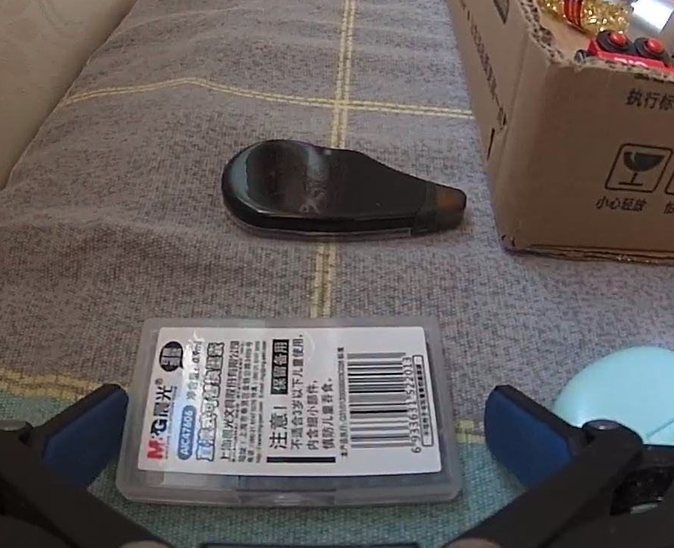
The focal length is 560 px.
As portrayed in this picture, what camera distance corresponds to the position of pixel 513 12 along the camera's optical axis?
16.6cm

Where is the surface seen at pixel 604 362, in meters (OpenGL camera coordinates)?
(0.077, -0.026, -0.148)

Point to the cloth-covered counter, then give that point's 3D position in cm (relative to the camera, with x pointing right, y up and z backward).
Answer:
(196, 144), at (-5.7, 5.3, -22.0)

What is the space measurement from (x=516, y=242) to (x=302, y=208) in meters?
0.076

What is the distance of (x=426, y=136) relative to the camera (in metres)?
0.236

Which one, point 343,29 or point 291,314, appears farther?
point 343,29

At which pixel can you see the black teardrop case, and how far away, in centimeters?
[331, 197], 19.7 centimeters

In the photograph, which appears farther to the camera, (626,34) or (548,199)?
(626,34)

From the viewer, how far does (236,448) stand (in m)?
0.148

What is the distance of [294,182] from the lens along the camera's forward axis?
0.657 ft

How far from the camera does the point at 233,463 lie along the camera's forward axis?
5.72 inches

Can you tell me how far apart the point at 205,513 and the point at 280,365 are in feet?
0.164

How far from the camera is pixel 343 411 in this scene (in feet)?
0.516

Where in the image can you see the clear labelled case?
(290, 411)

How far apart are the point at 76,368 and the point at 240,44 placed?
7.54 inches

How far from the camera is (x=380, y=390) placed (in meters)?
0.162

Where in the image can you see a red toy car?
(636,53)

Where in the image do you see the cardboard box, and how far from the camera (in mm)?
[648,144], 152 mm

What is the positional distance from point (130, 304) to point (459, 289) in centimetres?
10.9

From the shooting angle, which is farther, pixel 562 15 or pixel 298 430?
pixel 562 15

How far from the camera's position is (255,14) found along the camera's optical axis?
29.9 cm

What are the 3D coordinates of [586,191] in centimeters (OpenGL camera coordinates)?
(8.2, 2.6, -16.9)
